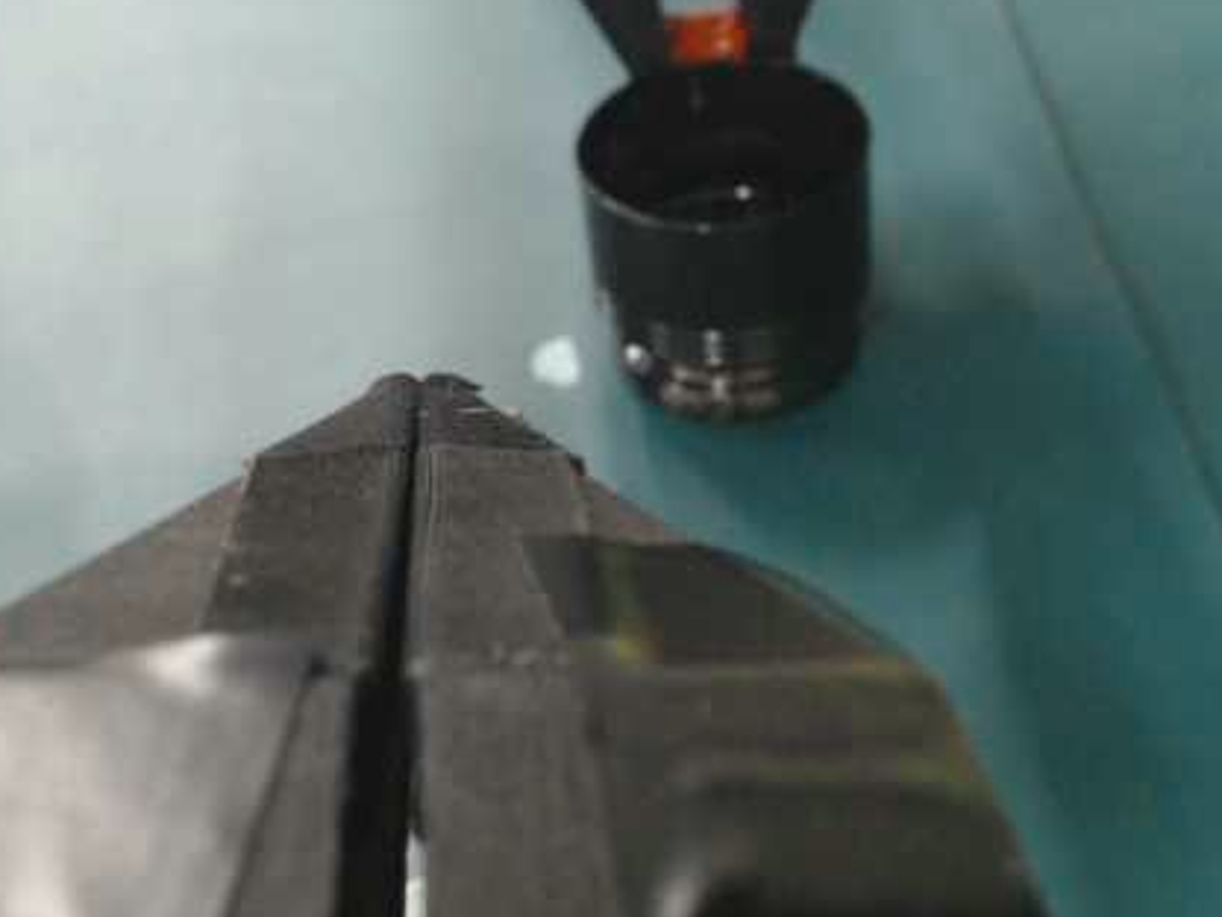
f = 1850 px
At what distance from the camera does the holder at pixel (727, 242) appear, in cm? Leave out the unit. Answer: 42.1
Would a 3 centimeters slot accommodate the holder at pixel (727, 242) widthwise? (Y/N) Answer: N.
